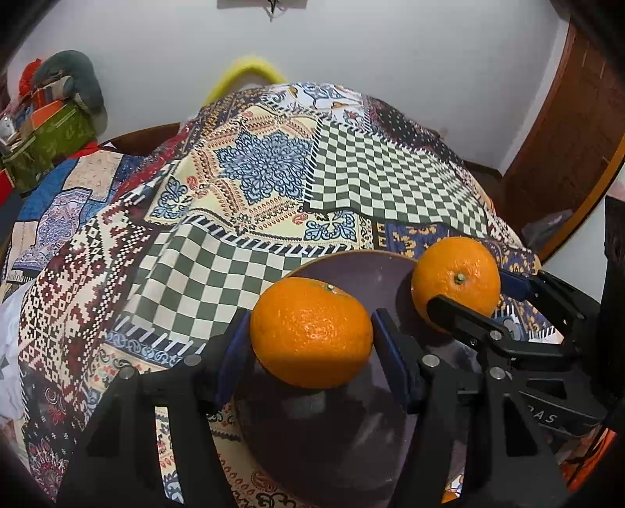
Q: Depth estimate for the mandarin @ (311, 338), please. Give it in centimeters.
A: 9.2 centimeters or so.
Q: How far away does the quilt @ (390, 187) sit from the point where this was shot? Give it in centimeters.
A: Roughly 29.2 centimeters from the viewpoint.
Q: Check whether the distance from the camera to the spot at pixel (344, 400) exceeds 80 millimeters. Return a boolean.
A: true
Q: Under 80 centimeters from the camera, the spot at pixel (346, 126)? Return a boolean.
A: true
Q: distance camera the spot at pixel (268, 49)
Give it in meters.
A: The spot at pixel (268, 49) sits about 0.827 meters away.
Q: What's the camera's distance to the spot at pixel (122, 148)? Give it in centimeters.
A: It's roughly 52.7 centimeters from the lens.
